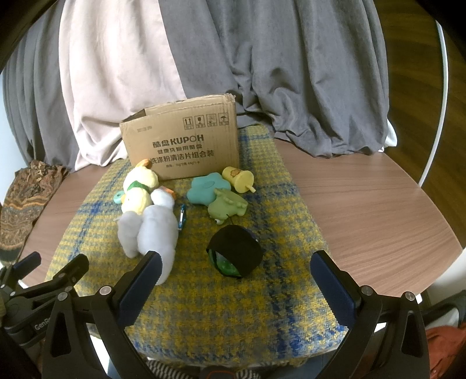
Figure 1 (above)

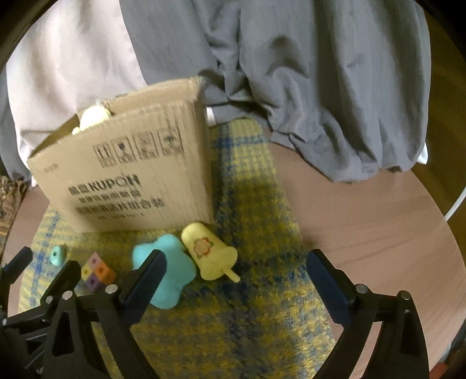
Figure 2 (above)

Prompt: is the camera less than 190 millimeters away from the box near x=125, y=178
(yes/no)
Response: Yes.

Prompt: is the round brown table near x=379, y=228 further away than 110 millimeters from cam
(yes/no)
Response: Yes.

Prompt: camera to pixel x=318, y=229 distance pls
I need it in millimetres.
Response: 215 millimeters.

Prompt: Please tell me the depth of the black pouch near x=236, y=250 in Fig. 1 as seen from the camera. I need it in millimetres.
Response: 177 millimeters.

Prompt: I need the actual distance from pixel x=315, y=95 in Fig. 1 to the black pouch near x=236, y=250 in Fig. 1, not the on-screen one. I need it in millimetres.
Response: 414 millimeters.

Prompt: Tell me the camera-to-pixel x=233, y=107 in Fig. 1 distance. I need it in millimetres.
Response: 285 millimeters.

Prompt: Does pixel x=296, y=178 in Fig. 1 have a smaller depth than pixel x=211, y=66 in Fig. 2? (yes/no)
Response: No.

